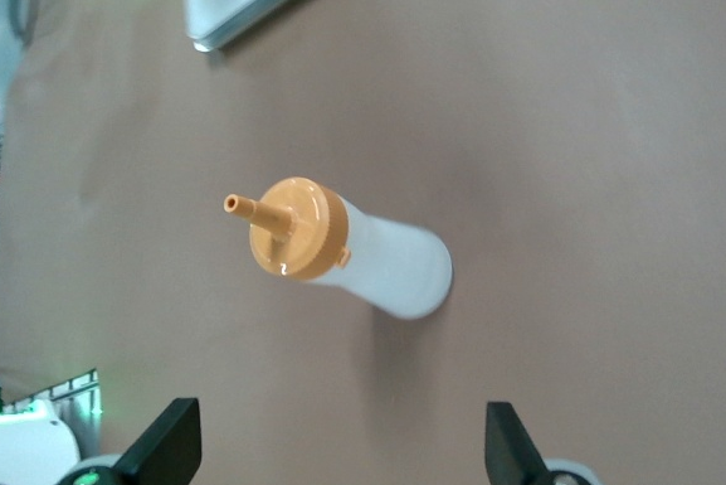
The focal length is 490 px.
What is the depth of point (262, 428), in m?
0.417
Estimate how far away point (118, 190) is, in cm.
62.1
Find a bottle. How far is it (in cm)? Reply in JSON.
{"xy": [310, 237], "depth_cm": 24.0}
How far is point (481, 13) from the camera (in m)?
0.421
